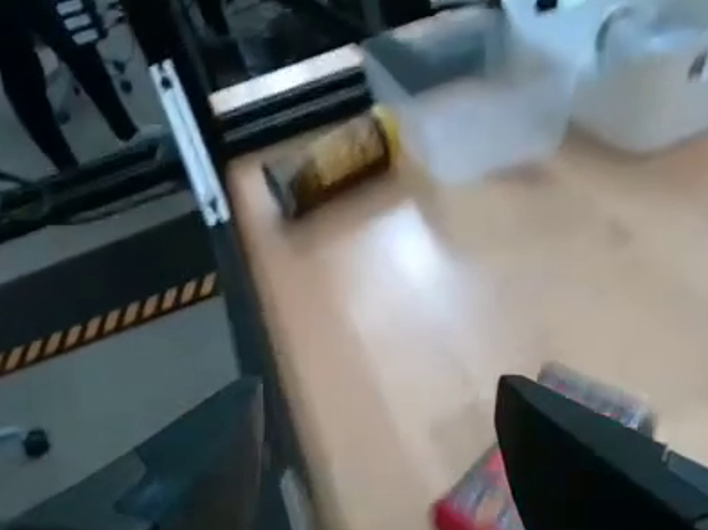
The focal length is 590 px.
fingertips to the red tin seen at 489,521, forward component along the approach axis only, in inches? Format: JSON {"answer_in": 2.4}
Before grasping the red tin seen at 489,521, what lateral and vertical alignment move is needed, in inches? Format: JSON Count right and down as positive. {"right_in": 1.7, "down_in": 3.1}
